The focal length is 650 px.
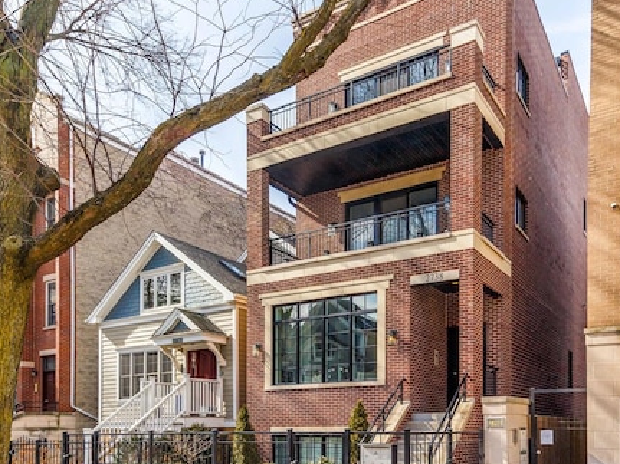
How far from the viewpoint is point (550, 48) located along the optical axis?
65.2 feet

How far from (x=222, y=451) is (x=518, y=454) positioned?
20.8 ft

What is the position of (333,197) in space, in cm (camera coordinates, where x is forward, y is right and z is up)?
(1735, 63, 93)

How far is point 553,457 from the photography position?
14258 mm

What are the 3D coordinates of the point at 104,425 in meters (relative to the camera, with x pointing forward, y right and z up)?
(17.82, -5.51, -5.21)

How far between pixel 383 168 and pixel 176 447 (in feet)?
26.3

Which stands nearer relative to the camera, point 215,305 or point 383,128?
point 383,128

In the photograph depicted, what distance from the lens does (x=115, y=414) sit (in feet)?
58.4

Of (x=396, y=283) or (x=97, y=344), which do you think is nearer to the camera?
(x=396, y=283)

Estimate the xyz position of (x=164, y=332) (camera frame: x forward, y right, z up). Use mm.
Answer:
(18605, -4092, -2840)

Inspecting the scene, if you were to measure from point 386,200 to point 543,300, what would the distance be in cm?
539

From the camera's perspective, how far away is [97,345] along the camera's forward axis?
23.2m

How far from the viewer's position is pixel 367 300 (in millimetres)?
14369

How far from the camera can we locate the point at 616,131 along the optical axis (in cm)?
1111

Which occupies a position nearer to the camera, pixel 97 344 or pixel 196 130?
pixel 196 130

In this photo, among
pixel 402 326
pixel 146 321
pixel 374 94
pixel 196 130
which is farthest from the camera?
pixel 146 321

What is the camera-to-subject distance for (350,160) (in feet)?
51.4

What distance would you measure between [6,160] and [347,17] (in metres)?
3.86

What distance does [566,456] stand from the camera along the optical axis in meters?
15.3

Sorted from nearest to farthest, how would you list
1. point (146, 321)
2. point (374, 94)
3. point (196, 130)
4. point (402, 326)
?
point (196, 130) → point (402, 326) → point (374, 94) → point (146, 321)

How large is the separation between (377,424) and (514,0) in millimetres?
10504

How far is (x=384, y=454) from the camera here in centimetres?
970

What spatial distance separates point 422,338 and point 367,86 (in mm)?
6844
